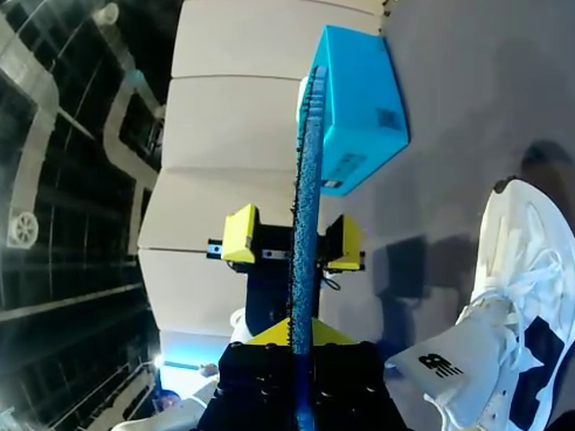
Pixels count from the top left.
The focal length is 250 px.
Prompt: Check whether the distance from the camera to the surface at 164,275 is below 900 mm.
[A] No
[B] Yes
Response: [A]

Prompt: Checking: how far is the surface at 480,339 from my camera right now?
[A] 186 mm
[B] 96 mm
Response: [B]

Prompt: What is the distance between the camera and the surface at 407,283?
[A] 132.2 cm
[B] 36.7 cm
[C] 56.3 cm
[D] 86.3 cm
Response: [B]

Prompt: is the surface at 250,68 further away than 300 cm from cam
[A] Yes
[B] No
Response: [B]

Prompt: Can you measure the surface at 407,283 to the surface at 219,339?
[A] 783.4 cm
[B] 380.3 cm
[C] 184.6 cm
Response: [C]

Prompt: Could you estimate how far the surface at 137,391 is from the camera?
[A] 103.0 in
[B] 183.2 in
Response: [B]

